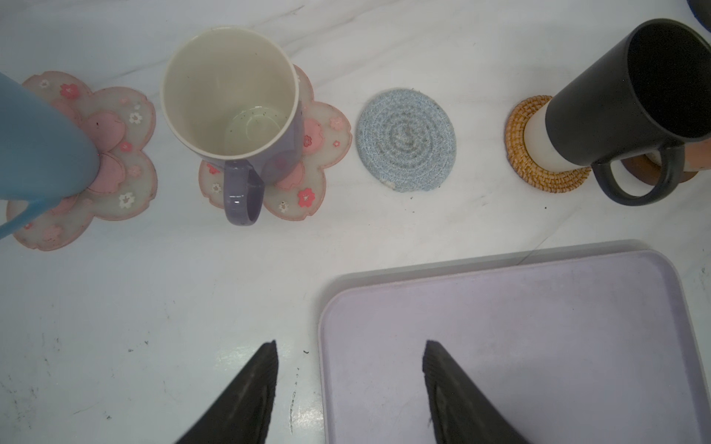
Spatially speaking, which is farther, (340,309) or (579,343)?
(579,343)

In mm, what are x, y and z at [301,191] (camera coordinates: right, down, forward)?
(-50, -22, 245)

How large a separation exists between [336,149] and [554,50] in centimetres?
29.7

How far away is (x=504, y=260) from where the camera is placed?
26.0 centimetres

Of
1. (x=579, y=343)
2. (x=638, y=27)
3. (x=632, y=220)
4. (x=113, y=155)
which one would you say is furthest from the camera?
(x=632, y=220)

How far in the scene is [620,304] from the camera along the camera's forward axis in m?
0.264

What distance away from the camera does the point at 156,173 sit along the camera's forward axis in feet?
0.768

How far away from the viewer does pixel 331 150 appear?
10.04 inches

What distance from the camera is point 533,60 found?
299 mm

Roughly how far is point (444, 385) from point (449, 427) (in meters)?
0.014

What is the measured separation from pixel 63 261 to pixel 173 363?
0.416 feet

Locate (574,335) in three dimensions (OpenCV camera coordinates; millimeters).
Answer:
(227, 115, 254)

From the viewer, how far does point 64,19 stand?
0.245m

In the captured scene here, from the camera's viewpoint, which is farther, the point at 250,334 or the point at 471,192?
the point at 471,192

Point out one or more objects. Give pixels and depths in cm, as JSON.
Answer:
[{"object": "purple mug", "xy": [230, 100], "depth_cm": 22.1}]

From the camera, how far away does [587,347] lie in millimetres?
254

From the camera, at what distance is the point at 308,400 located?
22.1 cm

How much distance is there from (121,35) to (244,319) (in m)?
0.291
